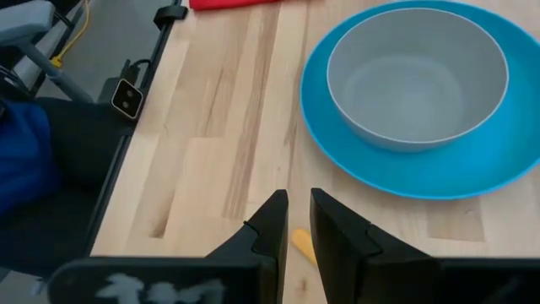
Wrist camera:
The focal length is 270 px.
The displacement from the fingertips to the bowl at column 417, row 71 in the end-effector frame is 16 cm to the right, 3 cm up and 24 cm forward.
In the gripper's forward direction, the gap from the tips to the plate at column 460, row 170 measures 15 cm.
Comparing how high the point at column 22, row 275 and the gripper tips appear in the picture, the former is lower.
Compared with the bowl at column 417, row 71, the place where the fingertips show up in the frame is lower.
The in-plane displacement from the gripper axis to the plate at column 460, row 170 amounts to 17 cm to the right and 5 cm down.
